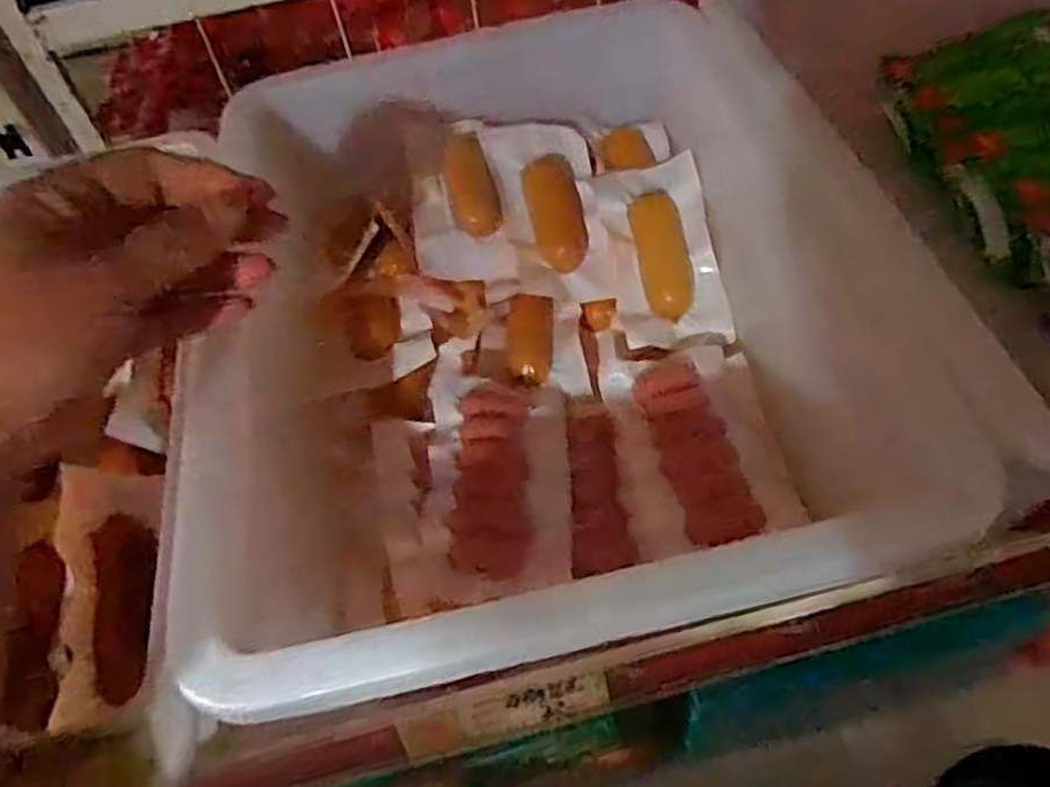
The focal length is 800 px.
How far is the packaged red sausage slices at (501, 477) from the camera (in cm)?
35.9
